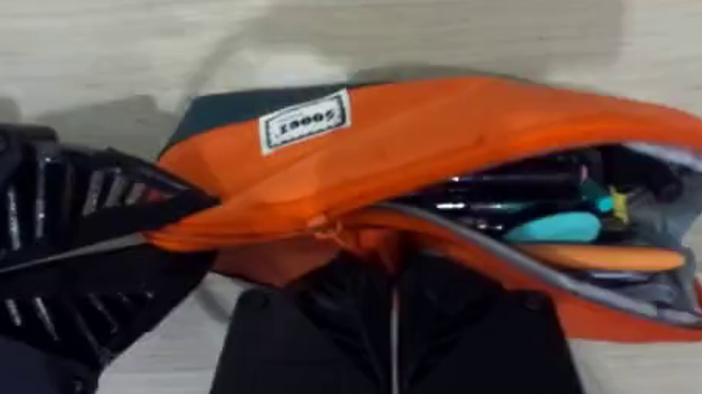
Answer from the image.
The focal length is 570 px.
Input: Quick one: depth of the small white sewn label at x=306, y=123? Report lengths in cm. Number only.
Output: 22.3
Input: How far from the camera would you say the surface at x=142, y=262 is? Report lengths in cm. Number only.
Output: 19.1
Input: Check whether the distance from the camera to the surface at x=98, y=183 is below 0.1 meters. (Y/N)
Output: N
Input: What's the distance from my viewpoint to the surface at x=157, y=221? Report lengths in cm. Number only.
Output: 19.1
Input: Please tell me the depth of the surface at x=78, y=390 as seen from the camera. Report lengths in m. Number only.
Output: 0.175
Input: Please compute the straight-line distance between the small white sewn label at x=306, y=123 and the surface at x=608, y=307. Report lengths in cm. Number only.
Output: 13.8
